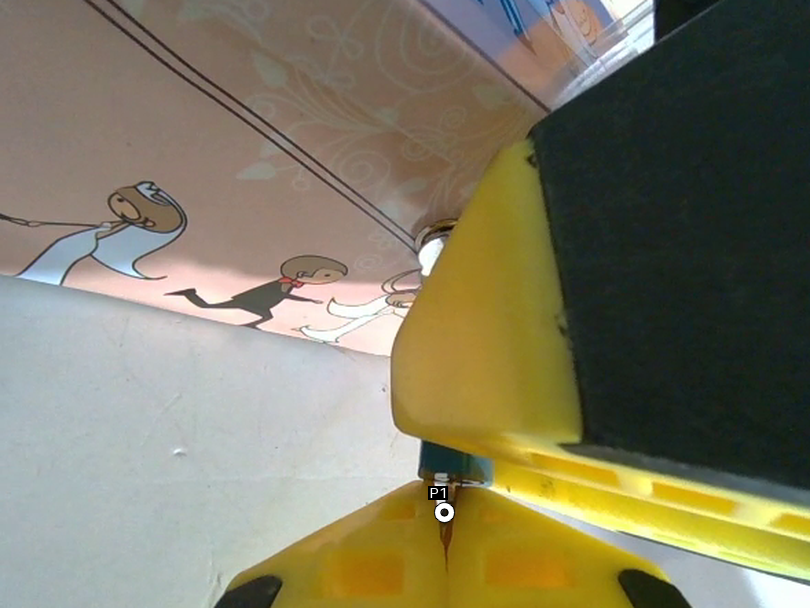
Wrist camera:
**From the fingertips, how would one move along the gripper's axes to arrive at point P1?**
left 0.1 cm, up 1.0 cm, back 0.9 cm

